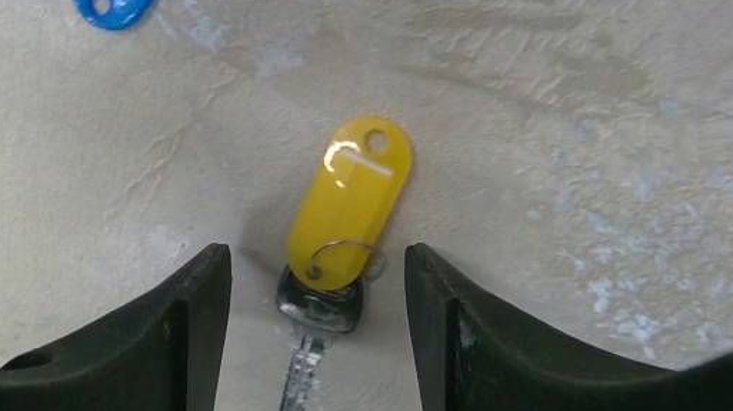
1. How long does the yellow-tagged key measure from end to end? I need it in m.
About 0.049 metres, I think.
2. Estimate how far from the lens the yellow-tagged key is. I need it in m.
Maybe 0.146 metres.
3. Any idea how wide the yellow-tagged key is? I need it in m.
About 0.022 metres, judging by the image.
